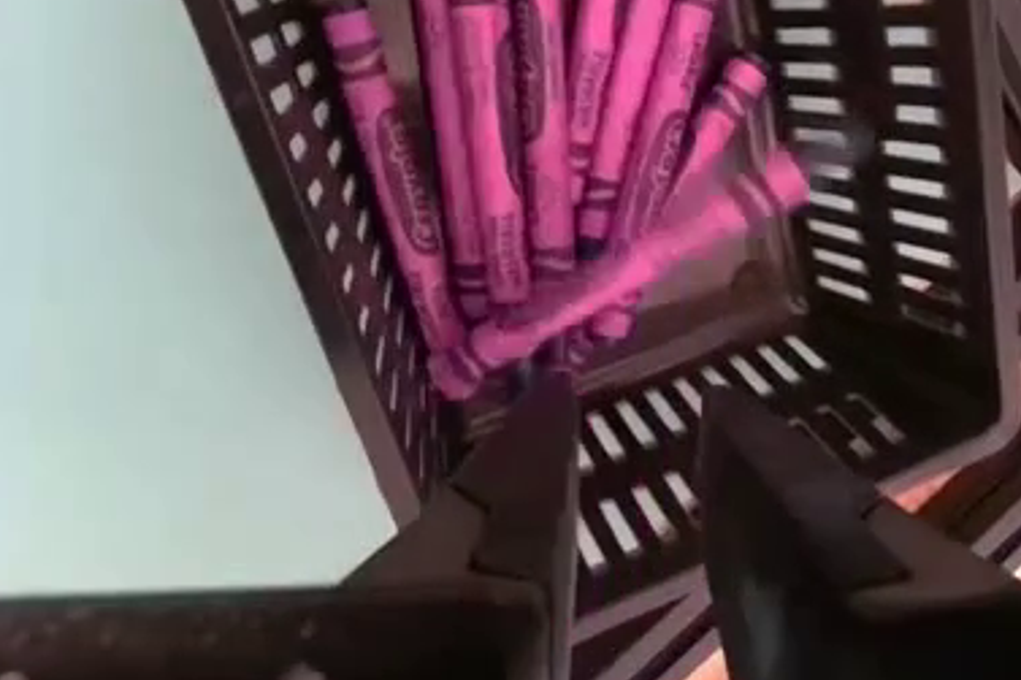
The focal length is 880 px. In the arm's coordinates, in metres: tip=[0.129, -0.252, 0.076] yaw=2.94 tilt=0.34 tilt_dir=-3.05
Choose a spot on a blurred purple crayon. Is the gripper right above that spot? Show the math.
Blurred purple crayon: at (618, 285)
Spot straight below the gripper: (505, 286)
Offset right in the image ≈ 0.023 m
Offset up in the image ≈ -0.001 m
Image right, in the arm's axes = (cos(yaw), sin(yaw)) = (cos(2.94), sin(2.94)) = (-0.980, 0.200)
Image up, in the arm's axes = (-sin(yaw), cos(yaw)) = (-0.200, -0.980)
Move = offset right · image right + offset up · image up = 0.023 · (-0.980, 0.200) + (-0.001) · (-0.200, -0.980) = (-0.022, 0.006) m
New position = tip + move = (0.129, -0.252) + (-0.022, 0.006) = (0.107, -0.246) m
Length of the move = √((-0.022)² + 0.006²) = 0.023 m
Lined up (within 0.02 m)? 0.023 ≥ 0.02, so no
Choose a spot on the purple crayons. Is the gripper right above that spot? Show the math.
Purple crayons: at (526, 55)
Spot straight below the gripper: (505, 286)
Offset right in the image ≈ 0.004 m
Offset up in the image ≈ 0.044 m
Image right, in the arm's axes = (cos(yaw), sin(yaw)) = (cos(2.94), sin(2.94)) = (-0.980, 0.200)
Image up, in the arm's axes = (-sin(yaw), cos(yaw)) = (-0.200, -0.980)
Move = offset right · image right + offset up · image up = 0.004 · (-0.980, 0.200) + 0.044 · (-0.200, -0.980) = (-0.013, -0.042) m
New position = tip + move = (0.129, -0.252) + (-0.013, -0.042) = (0.116, -0.294) m
Length of the move = √((-0.013)² + (-0.042)²) = 0.044 m
Lined up (within 0.02 m)? 0.044 ≥ 0.02, so no
